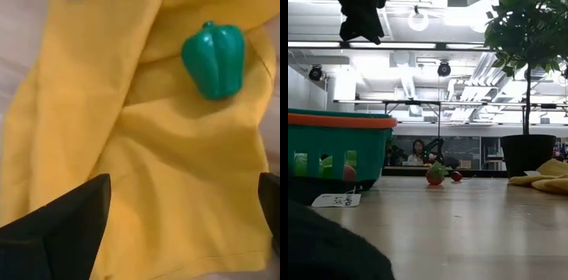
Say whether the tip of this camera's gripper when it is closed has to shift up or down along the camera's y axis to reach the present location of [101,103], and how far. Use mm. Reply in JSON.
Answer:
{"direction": "up", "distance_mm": 50}

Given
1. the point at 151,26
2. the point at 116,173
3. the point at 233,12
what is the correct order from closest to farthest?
the point at 233,12 < the point at 151,26 < the point at 116,173

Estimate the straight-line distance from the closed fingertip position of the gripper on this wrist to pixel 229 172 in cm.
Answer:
10.6

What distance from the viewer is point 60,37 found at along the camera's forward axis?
0.235m

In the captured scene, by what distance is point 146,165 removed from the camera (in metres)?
0.226

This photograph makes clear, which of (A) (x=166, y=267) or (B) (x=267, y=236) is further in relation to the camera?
(A) (x=166, y=267)

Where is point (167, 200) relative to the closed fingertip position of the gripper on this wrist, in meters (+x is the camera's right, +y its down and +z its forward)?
(0.003, 0.034, 0.111)

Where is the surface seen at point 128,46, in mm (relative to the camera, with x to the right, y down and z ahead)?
(-9, -75, 204)

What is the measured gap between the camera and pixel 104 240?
221 millimetres

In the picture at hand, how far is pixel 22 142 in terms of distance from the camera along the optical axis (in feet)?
0.808

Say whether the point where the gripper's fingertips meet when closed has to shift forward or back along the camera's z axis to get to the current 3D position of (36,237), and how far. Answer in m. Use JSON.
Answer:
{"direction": "back", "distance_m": 0.047}

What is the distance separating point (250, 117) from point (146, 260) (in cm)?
14.7

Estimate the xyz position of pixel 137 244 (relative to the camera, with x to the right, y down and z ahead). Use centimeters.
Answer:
(-0.2, 9.1, 22.2)

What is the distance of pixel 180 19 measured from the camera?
204mm

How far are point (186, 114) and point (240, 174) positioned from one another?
0.066m

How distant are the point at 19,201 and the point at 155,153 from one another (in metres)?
0.137

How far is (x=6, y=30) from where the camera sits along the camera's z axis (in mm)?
269

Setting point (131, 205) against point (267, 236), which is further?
point (131, 205)

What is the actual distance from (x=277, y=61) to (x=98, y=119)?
16.1 centimetres

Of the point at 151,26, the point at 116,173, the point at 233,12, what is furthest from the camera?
the point at 116,173

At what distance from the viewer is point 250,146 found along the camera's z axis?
0.181 m

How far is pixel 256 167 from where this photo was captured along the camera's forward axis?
7.31 inches

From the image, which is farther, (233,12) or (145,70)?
(145,70)

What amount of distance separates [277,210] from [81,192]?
7.0 centimetres

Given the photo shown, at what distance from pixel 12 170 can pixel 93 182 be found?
0.182m

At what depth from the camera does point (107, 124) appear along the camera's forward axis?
8.67 inches

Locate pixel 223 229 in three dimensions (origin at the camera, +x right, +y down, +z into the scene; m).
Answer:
(0.071, 0.076, 0.208)
